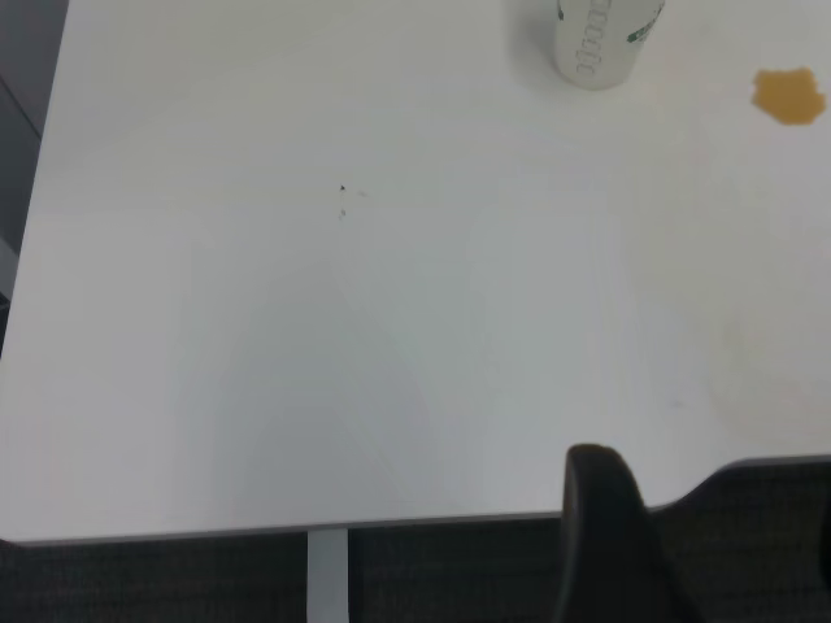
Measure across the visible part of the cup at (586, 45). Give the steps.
Real size ≈ 6.3 cm
Edges: (553, 45), (643, 45)
Size in pixels = 643 − 553 = 90 px
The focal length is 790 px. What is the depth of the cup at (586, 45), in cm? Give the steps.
Distance from the camera = focal length × real size ÷ size in pixels = 790 × 6.3 ÷ 90 = 55.3 cm
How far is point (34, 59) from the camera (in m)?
0.979
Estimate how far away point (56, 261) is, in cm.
53.9
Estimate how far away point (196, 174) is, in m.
0.569
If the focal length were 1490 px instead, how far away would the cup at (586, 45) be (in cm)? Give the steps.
Distance from the camera = focal length × real size ÷ size in pixels = 1490 × 6.3 ÷ 90 = 104.3 cm
